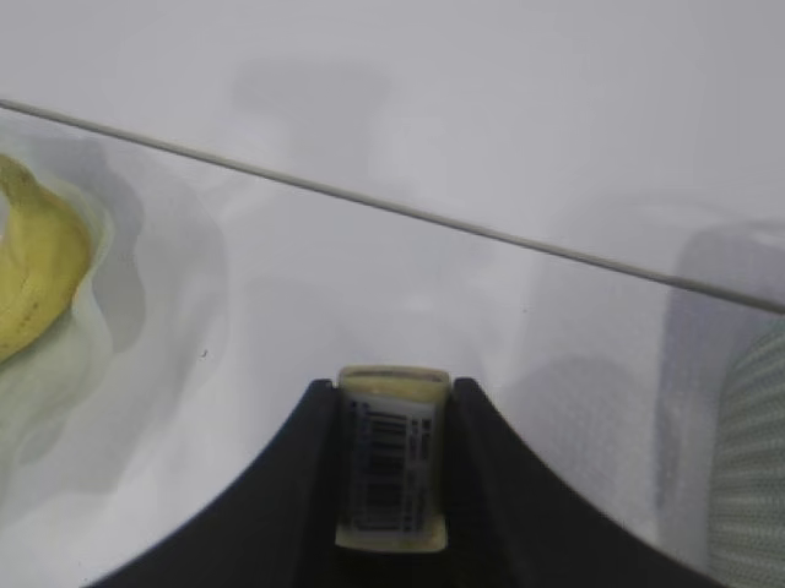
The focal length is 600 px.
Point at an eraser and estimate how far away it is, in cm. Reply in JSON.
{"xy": [393, 459], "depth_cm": 11.0}
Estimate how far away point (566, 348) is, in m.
0.32
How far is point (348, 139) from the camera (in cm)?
37.1
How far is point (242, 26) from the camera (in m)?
0.40
